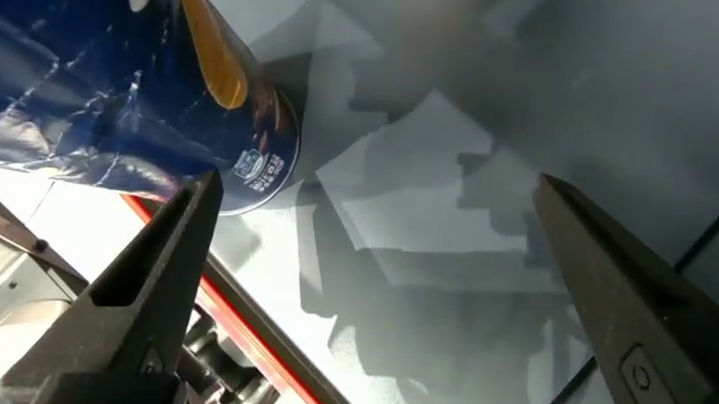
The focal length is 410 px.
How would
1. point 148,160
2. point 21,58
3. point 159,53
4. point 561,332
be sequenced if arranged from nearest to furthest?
1. point 21,58
2. point 159,53
3. point 148,160
4. point 561,332

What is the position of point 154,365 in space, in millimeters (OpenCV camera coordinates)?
(-40, 32, 78)

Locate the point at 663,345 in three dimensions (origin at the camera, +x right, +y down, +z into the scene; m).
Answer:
(0.051, 0.024, 0.070)

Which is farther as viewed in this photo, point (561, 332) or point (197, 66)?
point (561, 332)

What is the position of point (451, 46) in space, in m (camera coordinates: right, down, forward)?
(0.043, -0.074, 0.193)

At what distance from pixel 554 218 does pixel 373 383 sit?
0.11 metres

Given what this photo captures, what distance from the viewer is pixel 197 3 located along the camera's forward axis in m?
0.09

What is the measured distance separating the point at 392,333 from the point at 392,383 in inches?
0.81

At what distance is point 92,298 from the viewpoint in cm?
7.4

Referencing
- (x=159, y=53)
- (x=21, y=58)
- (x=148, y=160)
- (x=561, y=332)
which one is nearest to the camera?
(x=21, y=58)

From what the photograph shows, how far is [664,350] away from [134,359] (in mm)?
91

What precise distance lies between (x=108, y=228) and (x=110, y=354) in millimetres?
155

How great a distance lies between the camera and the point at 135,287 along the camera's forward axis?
0.08m

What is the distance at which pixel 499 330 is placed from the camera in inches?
6.76

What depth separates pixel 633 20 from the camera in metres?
0.19

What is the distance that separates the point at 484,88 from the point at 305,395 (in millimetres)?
157

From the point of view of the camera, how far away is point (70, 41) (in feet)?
0.19

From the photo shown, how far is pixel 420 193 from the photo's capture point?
184 millimetres

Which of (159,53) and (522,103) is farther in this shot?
(522,103)

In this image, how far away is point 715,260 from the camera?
17.0cm

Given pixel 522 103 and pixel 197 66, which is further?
pixel 522 103

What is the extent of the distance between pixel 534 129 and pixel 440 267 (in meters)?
0.07

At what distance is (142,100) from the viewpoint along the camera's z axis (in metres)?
0.08
